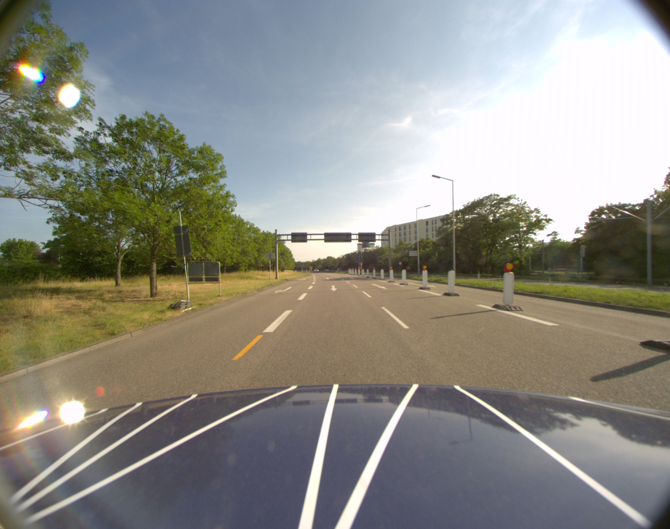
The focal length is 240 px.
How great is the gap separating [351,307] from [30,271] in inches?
1233

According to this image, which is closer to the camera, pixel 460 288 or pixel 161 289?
pixel 460 288

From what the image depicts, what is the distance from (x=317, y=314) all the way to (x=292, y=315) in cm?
87

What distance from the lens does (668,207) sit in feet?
87.1

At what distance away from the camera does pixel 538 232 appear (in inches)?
1332

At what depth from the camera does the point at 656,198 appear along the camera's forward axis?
89.1ft

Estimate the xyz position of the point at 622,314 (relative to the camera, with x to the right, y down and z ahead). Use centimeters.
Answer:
(846, 141, 695)

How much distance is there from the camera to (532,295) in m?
10.5

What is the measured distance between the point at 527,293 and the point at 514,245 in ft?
105

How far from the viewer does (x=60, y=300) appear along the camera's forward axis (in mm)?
11819

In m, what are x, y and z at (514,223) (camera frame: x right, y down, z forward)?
(23.23, -5.66, 30.68)

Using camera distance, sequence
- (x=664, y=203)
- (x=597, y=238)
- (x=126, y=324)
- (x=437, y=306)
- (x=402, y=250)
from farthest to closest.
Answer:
(x=402, y=250), (x=597, y=238), (x=664, y=203), (x=437, y=306), (x=126, y=324)

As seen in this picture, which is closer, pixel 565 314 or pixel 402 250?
pixel 565 314

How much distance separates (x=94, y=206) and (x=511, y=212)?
42.6 metres

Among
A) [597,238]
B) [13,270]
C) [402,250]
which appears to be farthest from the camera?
[402,250]

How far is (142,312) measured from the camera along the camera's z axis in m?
9.58

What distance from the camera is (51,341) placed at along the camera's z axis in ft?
18.8

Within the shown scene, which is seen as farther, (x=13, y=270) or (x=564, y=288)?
(x=13, y=270)

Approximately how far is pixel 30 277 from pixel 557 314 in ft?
124

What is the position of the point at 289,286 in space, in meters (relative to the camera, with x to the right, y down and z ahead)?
(-4.43, 1.82, 22.29)

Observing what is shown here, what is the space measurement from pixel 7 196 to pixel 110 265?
29.6 m

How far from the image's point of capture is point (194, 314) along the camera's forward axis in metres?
9.07

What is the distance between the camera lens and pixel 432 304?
31.7 ft
